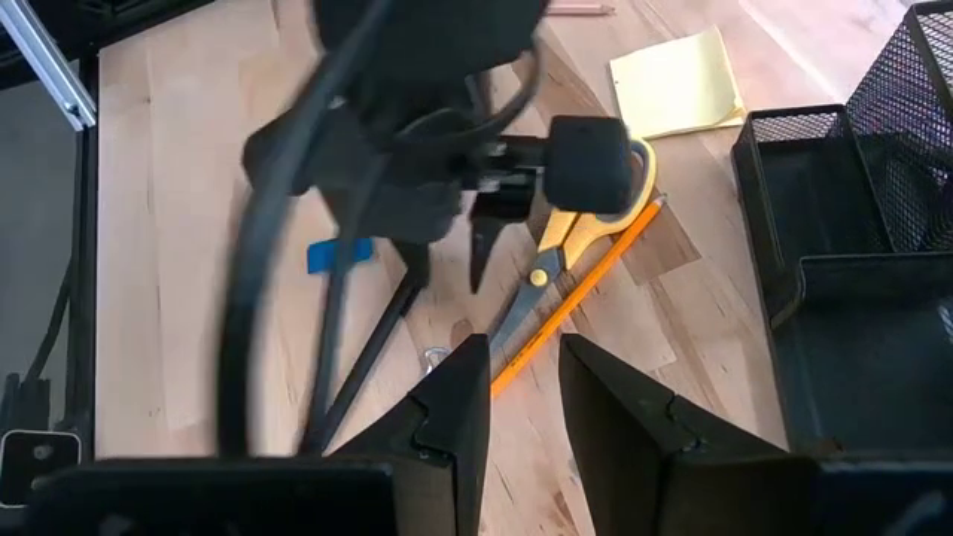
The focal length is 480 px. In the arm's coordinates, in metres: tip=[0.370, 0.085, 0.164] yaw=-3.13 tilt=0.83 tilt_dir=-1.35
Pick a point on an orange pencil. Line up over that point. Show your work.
Orange pencil: at (652, 207)
Going straight down, the gripper lands at: (578, 437)
Gap right in the image ≈ 0.058 m
Gap up in the image ≈ 0.134 m
Image right, in the arm's axes = (cos(yaw), sin(yaw)) = (cos(-3.13), sin(-3.13)) = (-1.000, -0.012)
Image up, in the arm's axes = (-sin(yaw), cos(yaw)) = (0.012, -1.000)
Move = gap right × image right + gap up × image up = 0.058 × (-1.000, -0.012) + 0.134 × (0.012, -1.000) = (-0.056, -0.135) m
New position = tip + move = (0.370, 0.085) + (-0.056, -0.135) = (0.314, -0.050) m
Distance to move = √((-0.056)² + (-0.135)²) = 0.146 m
Lined up before the move (within 0.02 m)? 0.146 ≥ 0.02, so no
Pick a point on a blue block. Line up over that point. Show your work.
Blue block: at (322, 247)
Going straight down, the gripper lands at: (578, 437)
Gap right in the image ≈ -0.164 m
Gap up in the image ≈ 0.127 m
Image right, in the arm's axes = (cos(yaw), sin(yaw)) = (cos(-3.13), sin(-3.13)) = (-1.000, -0.012)
Image up, in the arm's axes = (-sin(yaw), cos(yaw)) = (0.012, -1.000)
Move = gap right × image right + gap up × image up = -0.164 × (-1.000, -0.012) + 0.127 × (0.012, -1.000) = (0.166, -0.125) m
New position = tip + move = (0.370, 0.085) + (0.166, -0.125) = (0.536, -0.040) m
Distance to move = √(0.166² + (-0.125)²) = 0.208 m
Lined up before the move (within 0.02 m)? 0.208 ≥ 0.02, so no
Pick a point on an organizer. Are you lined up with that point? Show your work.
Organizer: at (842, 166)
Going straight down, the gripper lands at: (578, 437)
Gap right in the image ≈ 0.165 m
Gap up in the image ≈ 0.144 m
Image right, in the arm's axes = (cos(yaw), sin(yaw)) = (cos(-3.13), sin(-3.13)) = (-1.000, -0.012)
Image up, in the arm's axes = (-sin(yaw), cos(yaw)) = (0.012, -1.000)
Move = gap right × image right + gap up × image up = 0.165 × (-1.000, -0.012) + 0.144 × (0.012, -1.000) = (-0.163, -0.146) m
New position = tip + move = (0.370, 0.085) + (-0.163, -0.146) = (0.207, -0.061) m
Distance to move = √((-0.163)² + (-0.146)²) = 0.219 m
Lined up (within 0.02 m)? 0.219 ≥ 0.02, so no
